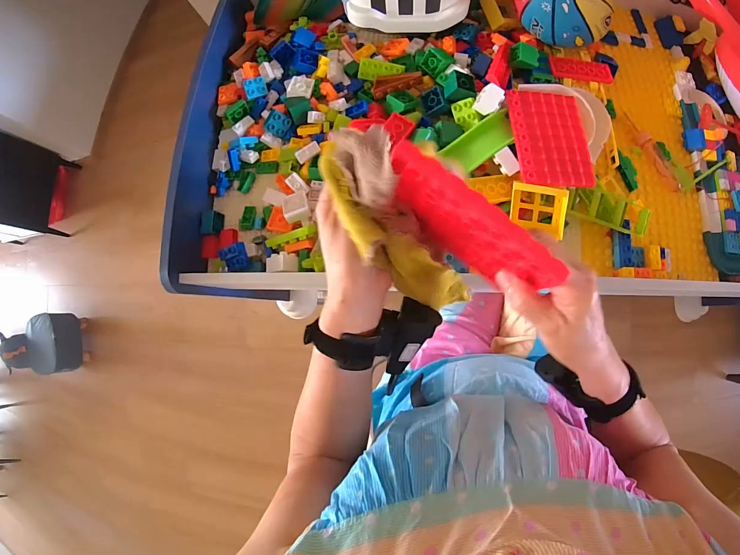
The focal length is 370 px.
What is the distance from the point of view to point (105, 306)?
132.9cm

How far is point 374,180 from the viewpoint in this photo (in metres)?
0.227

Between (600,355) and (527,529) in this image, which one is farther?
(600,355)

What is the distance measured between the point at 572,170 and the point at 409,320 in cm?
26.1

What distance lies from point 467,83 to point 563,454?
415 mm

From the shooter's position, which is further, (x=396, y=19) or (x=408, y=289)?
(x=396, y=19)

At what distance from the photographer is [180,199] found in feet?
1.416

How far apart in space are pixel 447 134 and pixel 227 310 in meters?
1.145

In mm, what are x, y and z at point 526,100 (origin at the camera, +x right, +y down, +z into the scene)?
(184, -215, 382)

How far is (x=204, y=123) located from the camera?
46.4 centimetres

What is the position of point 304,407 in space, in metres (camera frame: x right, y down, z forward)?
(-0.065, 0.125, 0.343)

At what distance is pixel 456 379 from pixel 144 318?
1.363 metres

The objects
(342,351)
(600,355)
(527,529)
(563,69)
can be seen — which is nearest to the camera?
(527,529)

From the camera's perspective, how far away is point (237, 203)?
0.501 m

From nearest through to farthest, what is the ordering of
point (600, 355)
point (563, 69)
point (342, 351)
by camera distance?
1. point (600, 355)
2. point (342, 351)
3. point (563, 69)

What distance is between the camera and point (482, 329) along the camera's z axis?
1.754ft

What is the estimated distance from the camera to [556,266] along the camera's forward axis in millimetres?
197

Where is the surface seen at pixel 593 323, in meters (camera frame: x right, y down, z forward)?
(0.153, 0.031, 0.222)

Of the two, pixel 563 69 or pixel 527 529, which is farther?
pixel 563 69

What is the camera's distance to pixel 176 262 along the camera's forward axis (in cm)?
42.8

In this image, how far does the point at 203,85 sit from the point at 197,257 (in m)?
0.248

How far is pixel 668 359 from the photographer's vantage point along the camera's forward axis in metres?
0.896

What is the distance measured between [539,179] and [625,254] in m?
0.154
